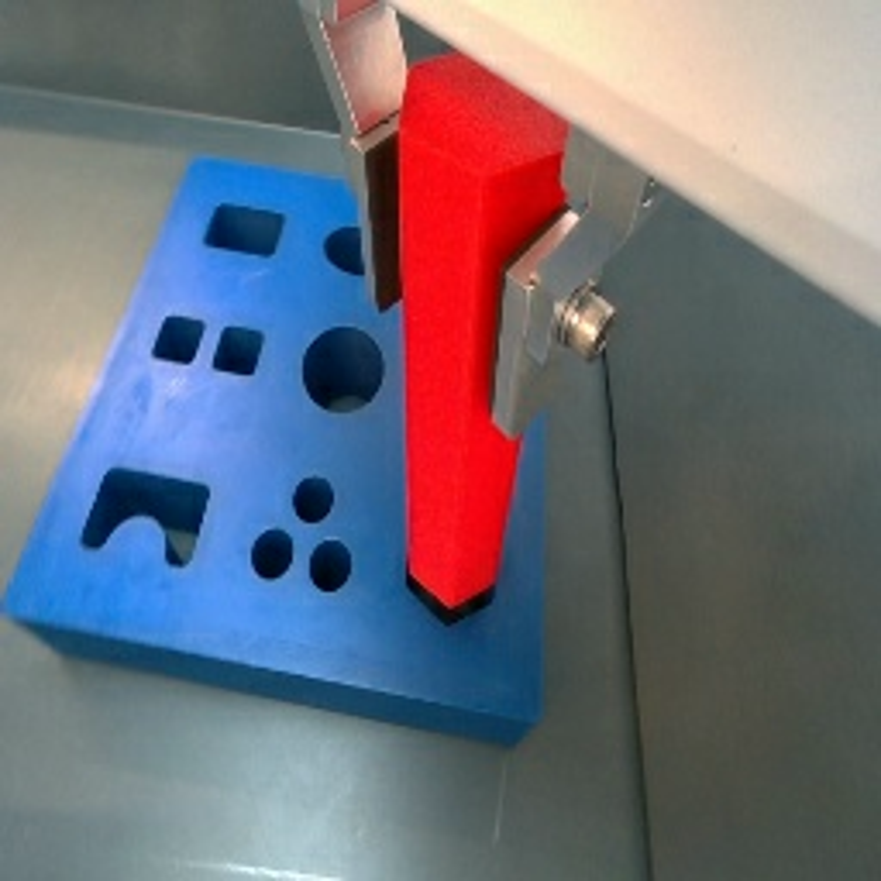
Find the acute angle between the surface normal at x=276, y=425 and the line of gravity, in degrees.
1°.
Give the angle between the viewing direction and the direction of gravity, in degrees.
32°.
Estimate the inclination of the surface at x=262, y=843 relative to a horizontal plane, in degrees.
0°.
